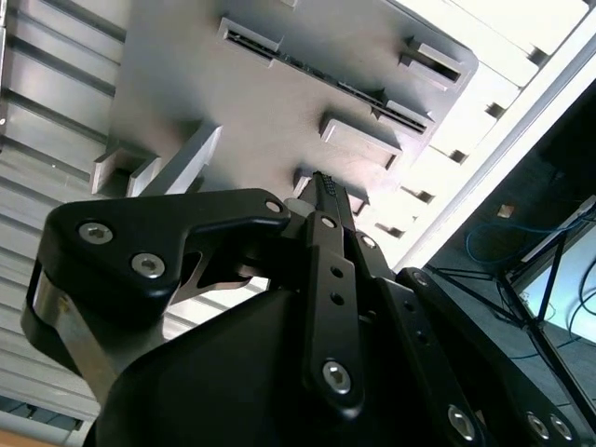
does the plate at (242, 103) sit further than 0.62 m away from the lens -> no
At what distance from the camera does the ram at (321, 74) appear? Report lengths in m. Roughly is fine. Leave out the unit. -> 0.24
what's the gap in depth from the point at (281, 60) to the point at (292, 142)
Report lengths in m. Roughly is fine. Leave out the unit. -> 0.05
Give me the depth of the point at (424, 124). Report lengths in m. Roughly is fine. Leave out the unit. -> 0.24
Find the depth of the point at (534, 196). Report lengths in m. Roughly is fine. Leave out the unit. -> 1.18
